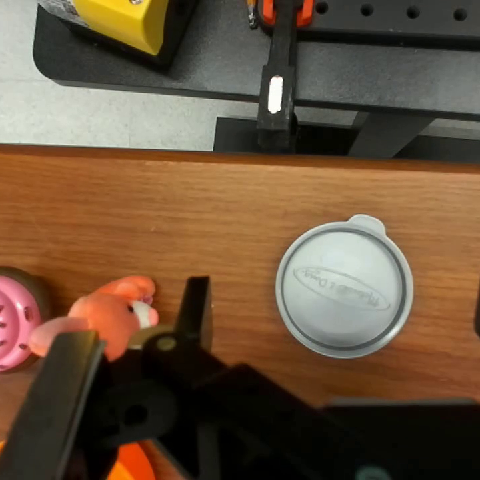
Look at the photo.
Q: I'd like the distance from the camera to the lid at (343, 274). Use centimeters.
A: Roughly 25.1 cm from the viewpoint.
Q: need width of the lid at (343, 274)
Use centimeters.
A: 6.8 cm or so.
